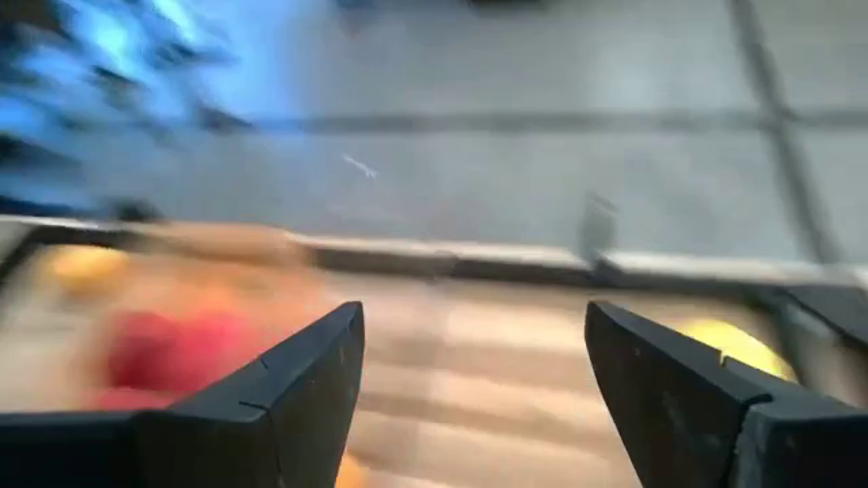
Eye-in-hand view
### Am I, at my fingertips, closer than 0.4 m to the yellow fruit at x=719, y=334?
yes

